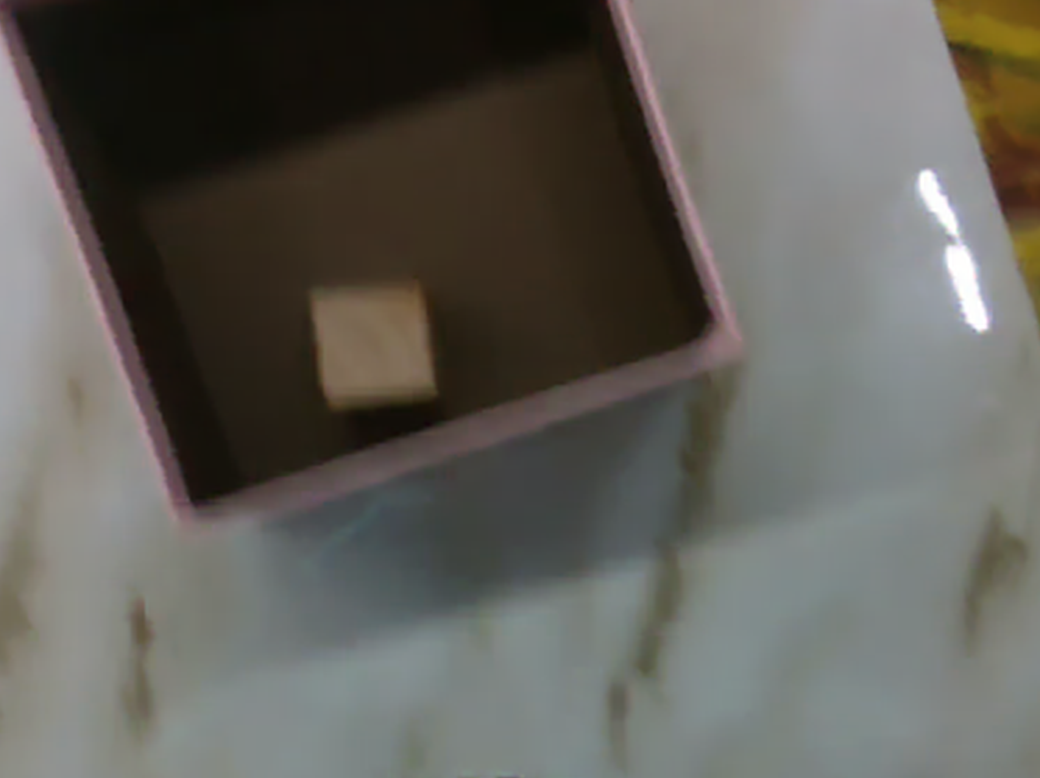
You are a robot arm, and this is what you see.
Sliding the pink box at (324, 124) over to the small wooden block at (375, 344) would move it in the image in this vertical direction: down.
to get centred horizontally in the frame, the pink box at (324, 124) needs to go right.
